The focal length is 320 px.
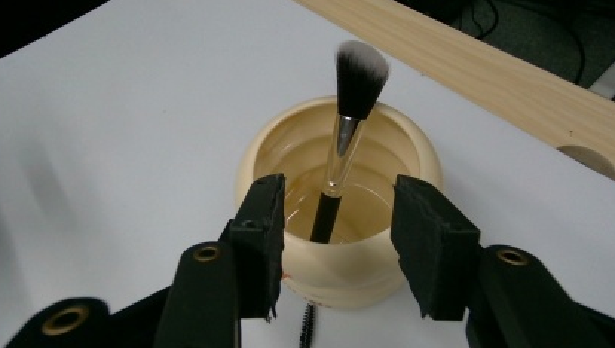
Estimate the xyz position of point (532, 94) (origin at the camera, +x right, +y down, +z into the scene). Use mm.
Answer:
(211, -75, 302)

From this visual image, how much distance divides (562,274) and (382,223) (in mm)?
116

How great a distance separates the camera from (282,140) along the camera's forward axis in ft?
0.59

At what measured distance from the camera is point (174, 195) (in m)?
0.27

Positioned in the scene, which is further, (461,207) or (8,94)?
(8,94)

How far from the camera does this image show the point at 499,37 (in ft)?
4.26

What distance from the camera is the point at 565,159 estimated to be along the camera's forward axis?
9.53 inches

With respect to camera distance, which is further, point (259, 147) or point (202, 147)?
point (202, 147)

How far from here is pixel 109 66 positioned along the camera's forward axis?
1.208ft

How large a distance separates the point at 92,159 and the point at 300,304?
0.24 metres

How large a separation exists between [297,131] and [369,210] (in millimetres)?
87

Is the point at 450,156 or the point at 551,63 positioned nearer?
the point at 450,156

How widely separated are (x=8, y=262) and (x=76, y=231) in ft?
0.19

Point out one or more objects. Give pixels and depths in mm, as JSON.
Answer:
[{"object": "brush", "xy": [349, 109], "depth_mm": 156}, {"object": "pot", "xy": [342, 271], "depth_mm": 135}]

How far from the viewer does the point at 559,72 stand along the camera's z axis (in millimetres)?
1178

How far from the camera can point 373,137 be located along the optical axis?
190mm

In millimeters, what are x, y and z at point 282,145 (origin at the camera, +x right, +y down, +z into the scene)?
(-14, -16, 182)

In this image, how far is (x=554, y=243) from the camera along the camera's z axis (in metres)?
0.21
